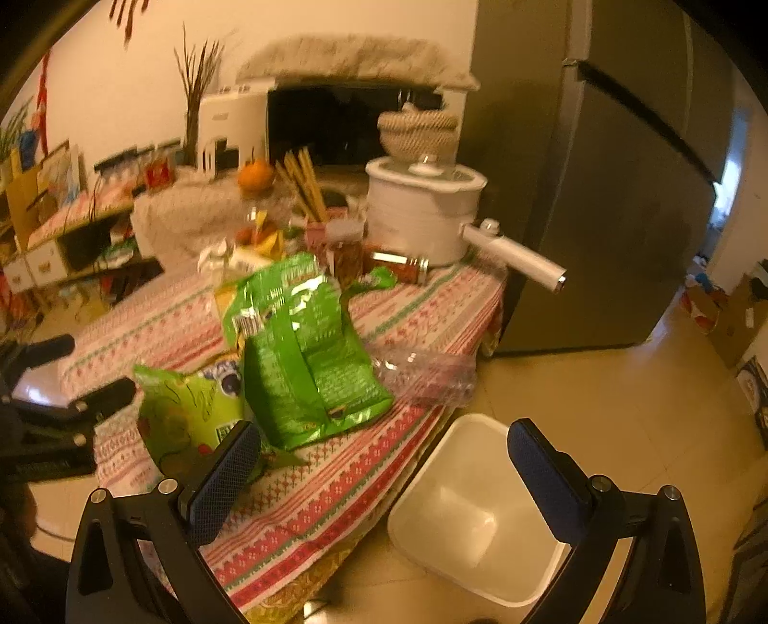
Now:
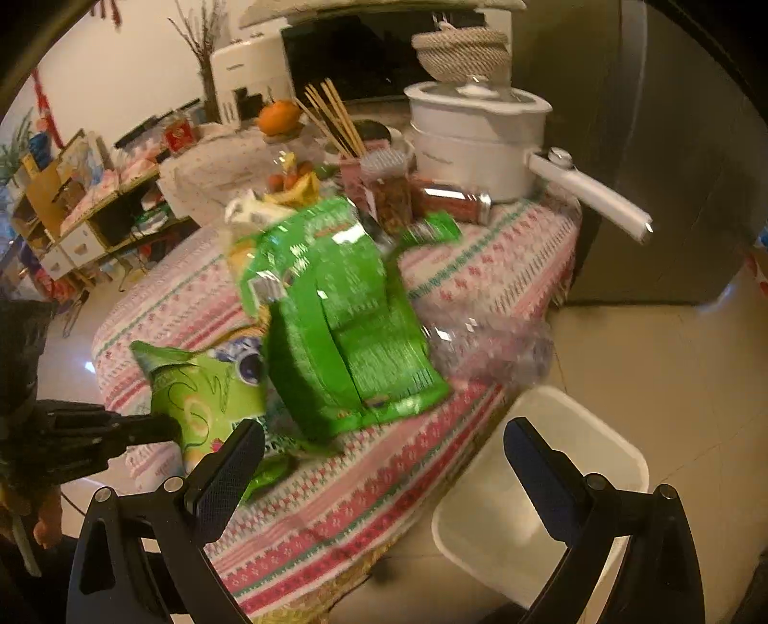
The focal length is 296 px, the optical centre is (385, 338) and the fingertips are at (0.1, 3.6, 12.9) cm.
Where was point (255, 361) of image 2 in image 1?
[234, 379]
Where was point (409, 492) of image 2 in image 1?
[367, 492]
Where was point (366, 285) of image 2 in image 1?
[328, 318]
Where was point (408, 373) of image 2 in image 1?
[361, 388]
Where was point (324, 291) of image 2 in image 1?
[297, 322]
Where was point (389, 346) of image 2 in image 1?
[345, 367]
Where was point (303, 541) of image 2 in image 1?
[278, 536]
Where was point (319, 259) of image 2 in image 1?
[292, 299]
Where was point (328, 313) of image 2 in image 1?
[300, 339]
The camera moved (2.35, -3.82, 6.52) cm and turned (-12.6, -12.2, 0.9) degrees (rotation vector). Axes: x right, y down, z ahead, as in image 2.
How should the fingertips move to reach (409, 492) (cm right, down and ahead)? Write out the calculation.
Match in image 1: (367, 492)
Lens distortion: large, but it mostly cancels out here
Corrected for the turn = (367, 492) rotated by (12.6, 12.2, -0.9) degrees = (431, 417)
Parallax in y = 417 − 492 = -75 px
Pixels from centre = 417 − 338 = 79 px
Depth = (focal length × move down − pixels from centre × move ahead) ÷ parallax = (296 × (-3.82) − 79 × 6.52) ÷ (-75) = (-1130.72 − 515.08) ÷ (-75) = -1645.8 ÷ (-75) = 21.9 cm
Right of the camera ≈ 1.9 cm
Down from the camera ≈ 12.7 cm
From the fingertips = (right, down, depth) − fingertips = (1.9, 12.7, 21.9) − (0.1, 3.6, 12.9) = (1.8, 9.1, 9.0) cm
If I closed now, would that point be between the fingertips? no
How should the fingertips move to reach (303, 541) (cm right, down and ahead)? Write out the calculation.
Match in image 1: (278, 536)
Lens distortion: large, but it mostly cancels out here
Corrected for the turn = (278, 536) rotated by (12.6, 12.2, -0.9) degrees = (355, 447)
Parallax in y = 447 − 541 = -94 px
Pixels from centre = 447 − 338 = 109 px
Depth = (focal length × move down − pixels from centre × move ahead) ÷ parallax = (296 × (-3.82) − 109 × 6.52) ÷ (-94) = (-1130.72 − 710.68) ÷ (-94) = -1841.4 ÷ (-94) = 19.6 cm
Right of the camera ≈ -6.8 cm
Down from the camera ≈ 16.8 cm
From the fingertips = (right, down, depth) − fingertips = (-6.8, 16.8, 19.6) − (0.1, 3.6, 12.9) = (-6.9, 13.2, 6.7) cm
If I closed now, would that point be between the fingertips? no
